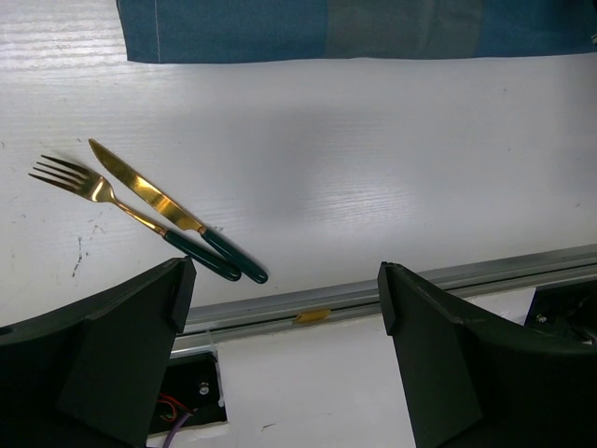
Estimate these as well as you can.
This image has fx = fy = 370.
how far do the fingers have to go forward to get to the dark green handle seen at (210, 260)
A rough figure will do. 11 cm
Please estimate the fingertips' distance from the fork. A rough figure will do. 23 cm
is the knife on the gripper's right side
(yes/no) no
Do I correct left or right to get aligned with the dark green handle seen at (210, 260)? left
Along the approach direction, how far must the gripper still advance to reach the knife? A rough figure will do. 13 cm
